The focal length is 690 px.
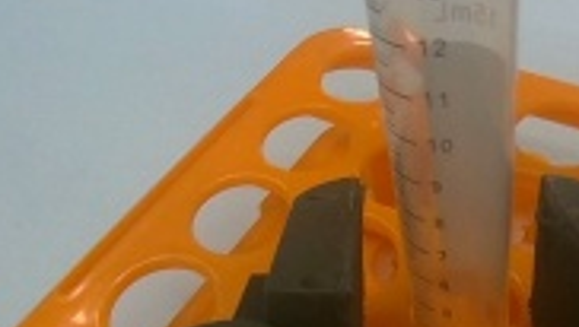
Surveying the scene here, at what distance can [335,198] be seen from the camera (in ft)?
0.307

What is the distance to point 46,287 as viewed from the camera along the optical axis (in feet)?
0.617

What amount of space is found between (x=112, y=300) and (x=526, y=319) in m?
0.068

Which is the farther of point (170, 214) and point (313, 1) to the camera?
point (313, 1)

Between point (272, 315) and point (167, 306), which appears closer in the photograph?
point (272, 315)

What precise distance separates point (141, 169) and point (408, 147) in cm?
14.4

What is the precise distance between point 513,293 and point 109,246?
0.234 feet

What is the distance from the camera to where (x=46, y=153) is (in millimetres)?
227

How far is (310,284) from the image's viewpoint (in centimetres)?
7.5

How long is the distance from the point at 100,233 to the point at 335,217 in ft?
0.413

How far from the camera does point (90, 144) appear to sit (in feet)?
0.747

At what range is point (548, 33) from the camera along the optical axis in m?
0.235

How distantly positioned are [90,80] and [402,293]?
0.586 ft

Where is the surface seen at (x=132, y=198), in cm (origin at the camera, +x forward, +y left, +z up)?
(20.7, 4.4, -1.1)

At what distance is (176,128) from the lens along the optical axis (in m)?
0.227

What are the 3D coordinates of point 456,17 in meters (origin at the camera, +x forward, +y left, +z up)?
(0.070, -0.017, 0.015)

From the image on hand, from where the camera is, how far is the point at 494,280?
85mm

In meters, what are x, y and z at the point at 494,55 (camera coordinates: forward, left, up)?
(0.075, -0.022, 0.012)

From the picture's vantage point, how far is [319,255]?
0.262 ft

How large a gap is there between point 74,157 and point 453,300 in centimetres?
15.6

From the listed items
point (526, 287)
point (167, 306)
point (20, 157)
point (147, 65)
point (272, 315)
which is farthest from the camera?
point (147, 65)

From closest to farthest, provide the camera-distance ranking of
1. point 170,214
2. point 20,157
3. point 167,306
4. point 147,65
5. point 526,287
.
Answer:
point 526,287
point 170,214
point 167,306
point 20,157
point 147,65

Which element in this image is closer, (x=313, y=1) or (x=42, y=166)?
(x=42, y=166)
